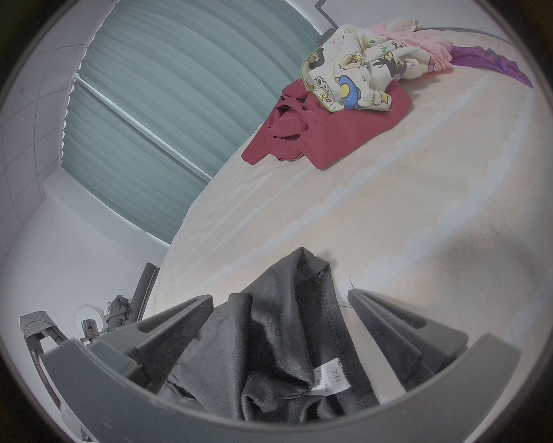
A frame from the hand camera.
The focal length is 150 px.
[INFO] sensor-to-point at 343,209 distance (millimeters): 120
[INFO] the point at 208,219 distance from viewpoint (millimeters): 443
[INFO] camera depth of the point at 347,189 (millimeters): 128
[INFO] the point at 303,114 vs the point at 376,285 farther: point at 303,114
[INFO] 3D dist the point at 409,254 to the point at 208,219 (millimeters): 473
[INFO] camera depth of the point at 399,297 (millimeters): 61
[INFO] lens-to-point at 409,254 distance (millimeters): 68
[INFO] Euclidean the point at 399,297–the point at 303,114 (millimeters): 213
